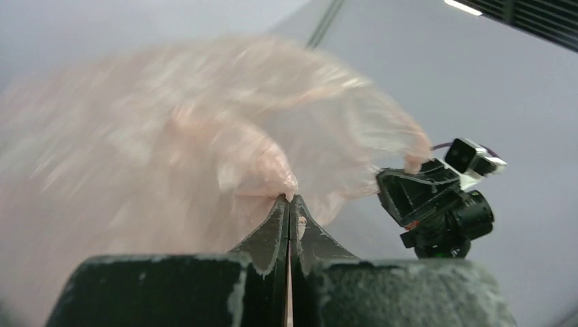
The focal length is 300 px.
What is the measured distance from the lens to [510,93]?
768 millimetres

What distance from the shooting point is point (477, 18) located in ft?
2.714

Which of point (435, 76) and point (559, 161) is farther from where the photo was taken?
point (435, 76)

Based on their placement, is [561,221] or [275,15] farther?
[275,15]

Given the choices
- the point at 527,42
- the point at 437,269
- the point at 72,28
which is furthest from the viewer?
the point at 527,42

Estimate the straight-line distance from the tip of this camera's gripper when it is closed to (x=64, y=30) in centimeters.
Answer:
66.5

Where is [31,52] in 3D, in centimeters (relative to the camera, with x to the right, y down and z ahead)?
(-49.5, -21.0, 55.0)

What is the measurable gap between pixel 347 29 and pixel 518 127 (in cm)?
58.8

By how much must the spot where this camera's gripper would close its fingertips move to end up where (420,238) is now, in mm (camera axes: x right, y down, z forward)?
(194, 93, 294)

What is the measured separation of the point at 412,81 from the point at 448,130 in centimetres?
18.2

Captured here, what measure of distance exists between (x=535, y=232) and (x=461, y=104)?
367 millimetres

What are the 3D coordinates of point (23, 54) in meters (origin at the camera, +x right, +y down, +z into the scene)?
(-0.503, -0.204, 0.544)

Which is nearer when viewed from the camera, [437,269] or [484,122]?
[437,269]

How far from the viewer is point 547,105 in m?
0.732

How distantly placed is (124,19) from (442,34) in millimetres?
835

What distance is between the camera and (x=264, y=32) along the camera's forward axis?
2.905 feet

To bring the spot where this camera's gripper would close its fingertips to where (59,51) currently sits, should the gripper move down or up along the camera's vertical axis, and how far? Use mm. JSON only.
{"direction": "up", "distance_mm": 242}

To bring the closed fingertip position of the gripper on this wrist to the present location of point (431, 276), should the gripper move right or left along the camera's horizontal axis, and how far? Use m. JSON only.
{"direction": "right", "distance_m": 0.017}

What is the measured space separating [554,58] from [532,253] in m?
0.492

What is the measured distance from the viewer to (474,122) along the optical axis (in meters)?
0.794

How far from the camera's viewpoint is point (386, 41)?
928mm

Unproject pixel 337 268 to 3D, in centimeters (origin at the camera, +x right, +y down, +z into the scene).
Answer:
(0.5, 1.2, 3.4)

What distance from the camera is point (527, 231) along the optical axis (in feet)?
2.333

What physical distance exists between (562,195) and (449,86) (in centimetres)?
37.9

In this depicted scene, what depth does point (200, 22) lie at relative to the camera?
73.2 centimetres

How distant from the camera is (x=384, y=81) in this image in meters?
0.915

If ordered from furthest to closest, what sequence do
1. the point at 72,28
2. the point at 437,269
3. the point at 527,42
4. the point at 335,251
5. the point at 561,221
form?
the point at 527,42 → the point at 561,221 → the point at 72,28 → the point at 335,251 → the point at 437,269
